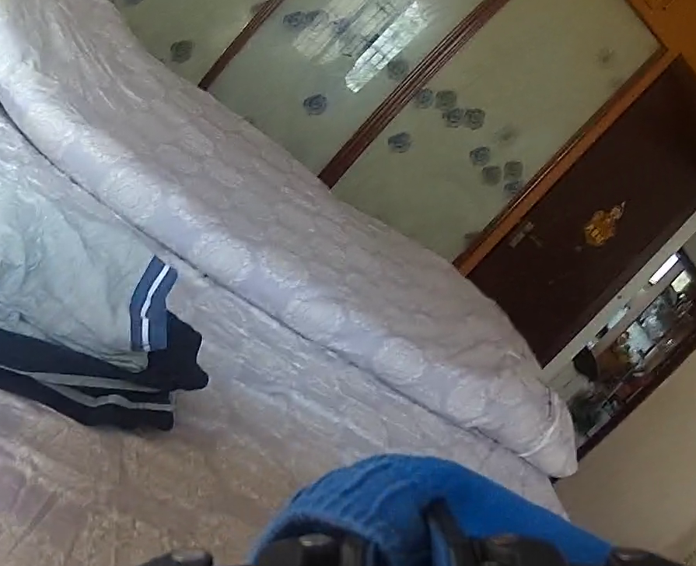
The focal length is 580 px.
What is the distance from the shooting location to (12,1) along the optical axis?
0.846 meters

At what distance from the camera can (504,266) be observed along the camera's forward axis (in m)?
2.577

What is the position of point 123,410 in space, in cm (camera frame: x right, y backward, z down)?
(-22.4, -53.3, 11.8)

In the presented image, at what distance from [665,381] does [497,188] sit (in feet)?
3.602

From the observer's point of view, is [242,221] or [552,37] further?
[552,37]

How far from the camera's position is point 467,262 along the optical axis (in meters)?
2.435

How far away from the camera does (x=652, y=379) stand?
88.93 inches

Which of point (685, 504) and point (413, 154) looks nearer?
point (685, 504)

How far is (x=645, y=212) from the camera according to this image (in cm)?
258.3

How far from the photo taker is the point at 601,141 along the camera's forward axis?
2.355m

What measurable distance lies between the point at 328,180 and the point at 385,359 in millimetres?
1362

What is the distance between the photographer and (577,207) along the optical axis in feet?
8.227

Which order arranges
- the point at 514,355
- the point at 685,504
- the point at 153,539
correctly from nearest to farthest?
the point at 153,539 → the point at 514,355 → the point at 685,504

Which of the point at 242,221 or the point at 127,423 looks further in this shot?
the point at 242,221

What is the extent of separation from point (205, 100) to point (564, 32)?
4.904ft

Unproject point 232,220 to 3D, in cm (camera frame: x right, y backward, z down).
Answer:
(-20.6, -102.6, -11.4)

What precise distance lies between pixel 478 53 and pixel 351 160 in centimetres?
67.1

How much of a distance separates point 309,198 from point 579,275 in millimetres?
1752

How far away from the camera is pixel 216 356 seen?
0.783 metres

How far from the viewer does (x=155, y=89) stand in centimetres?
130.3

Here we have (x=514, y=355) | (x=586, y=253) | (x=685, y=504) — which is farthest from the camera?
(x=586, y=253)

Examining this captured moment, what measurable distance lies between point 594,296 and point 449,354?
1.917 m

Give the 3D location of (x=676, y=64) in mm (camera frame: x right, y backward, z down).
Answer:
(1412, -2170, -1043)
